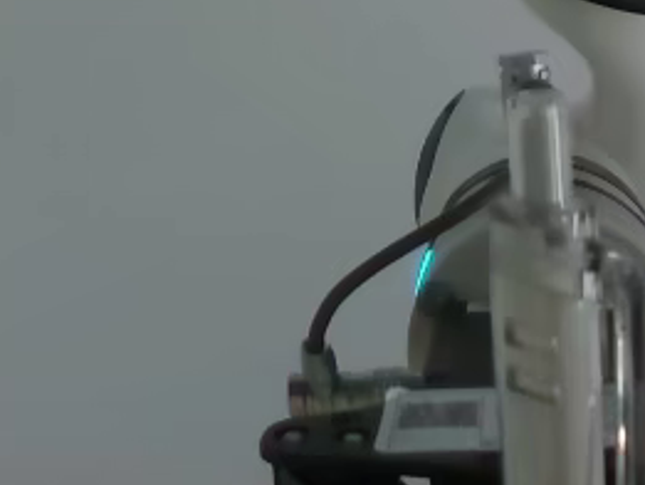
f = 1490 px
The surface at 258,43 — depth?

32.0 in

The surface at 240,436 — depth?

35.5 in

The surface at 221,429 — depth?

35.3 in

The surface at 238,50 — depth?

31.9 in

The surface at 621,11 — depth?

18.4 in

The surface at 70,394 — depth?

34.3 in

